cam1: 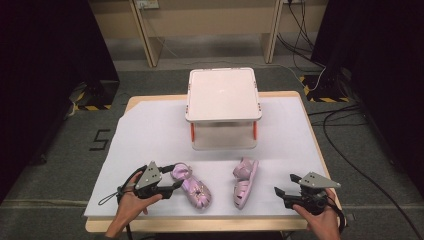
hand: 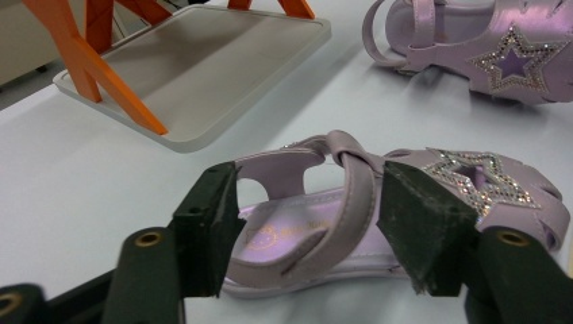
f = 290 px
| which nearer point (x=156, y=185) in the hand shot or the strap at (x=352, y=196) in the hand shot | the strap at (x=352, y=196) in the hand shot |
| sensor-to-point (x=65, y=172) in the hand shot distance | 24 cm |
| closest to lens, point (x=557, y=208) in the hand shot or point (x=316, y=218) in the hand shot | point (x=557, y=208) in the hand shot |
